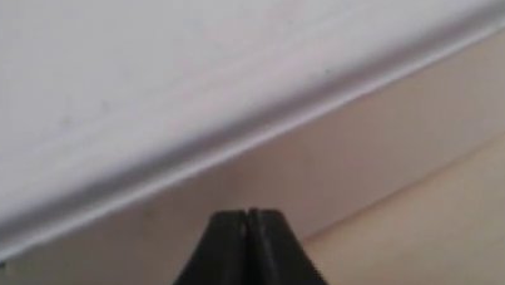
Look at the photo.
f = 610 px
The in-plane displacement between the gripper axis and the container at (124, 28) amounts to 0.02 m left and 0.04 m up.
